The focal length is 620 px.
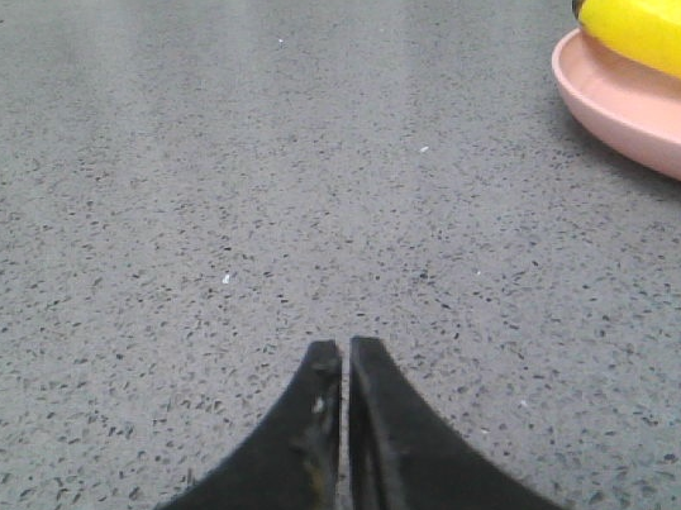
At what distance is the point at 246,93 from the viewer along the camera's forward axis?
364mm

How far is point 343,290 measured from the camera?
0.210 m

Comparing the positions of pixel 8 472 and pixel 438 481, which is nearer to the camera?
pixel 438 481

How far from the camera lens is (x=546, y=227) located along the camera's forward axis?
231 mm

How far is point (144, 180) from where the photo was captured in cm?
28.3

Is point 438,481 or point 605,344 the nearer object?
point 438,481

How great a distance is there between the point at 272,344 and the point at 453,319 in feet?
0.186

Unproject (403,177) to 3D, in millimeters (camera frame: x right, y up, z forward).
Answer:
(27, 33, 269)

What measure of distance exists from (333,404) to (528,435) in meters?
0.089

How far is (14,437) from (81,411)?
0.057 ft

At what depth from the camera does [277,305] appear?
20.5 cm

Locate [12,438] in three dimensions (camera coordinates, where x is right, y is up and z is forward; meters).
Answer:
(-0.087, -0.049, 0.169)

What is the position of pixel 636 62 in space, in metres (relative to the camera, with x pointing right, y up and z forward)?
(0.151, 0.098, 0.318)

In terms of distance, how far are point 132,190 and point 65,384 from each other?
0.375 ft

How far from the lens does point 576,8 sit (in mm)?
315

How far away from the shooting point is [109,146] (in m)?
0.315

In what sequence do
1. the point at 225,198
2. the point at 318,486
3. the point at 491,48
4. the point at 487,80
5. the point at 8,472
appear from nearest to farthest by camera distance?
the point at 318,486
the point at 8,472
the point at 225,198
the point at 487,80
the point at 491,48

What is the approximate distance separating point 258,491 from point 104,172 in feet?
0.840

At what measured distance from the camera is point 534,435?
0.522ft

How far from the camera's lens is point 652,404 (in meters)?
0.165

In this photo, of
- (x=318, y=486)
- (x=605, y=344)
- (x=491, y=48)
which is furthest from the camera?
(x=491, y=48)

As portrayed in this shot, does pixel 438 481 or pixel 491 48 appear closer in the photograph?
pixel 438 481

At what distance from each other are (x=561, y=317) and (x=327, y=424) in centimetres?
13.0
